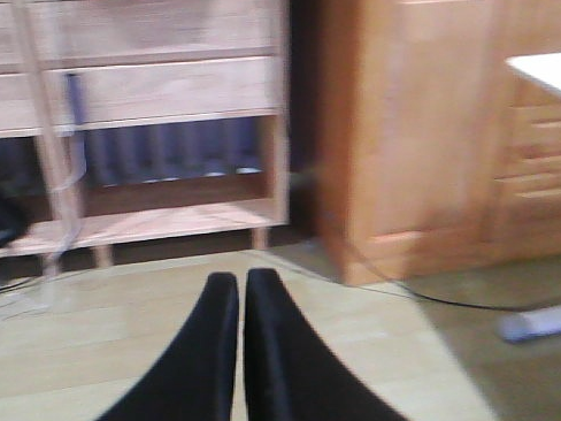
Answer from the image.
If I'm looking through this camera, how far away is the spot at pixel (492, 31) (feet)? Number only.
4.2

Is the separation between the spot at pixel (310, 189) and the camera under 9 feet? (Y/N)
Y

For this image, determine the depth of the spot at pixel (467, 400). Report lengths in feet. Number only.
4.1

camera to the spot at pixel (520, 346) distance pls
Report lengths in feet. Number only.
4.6

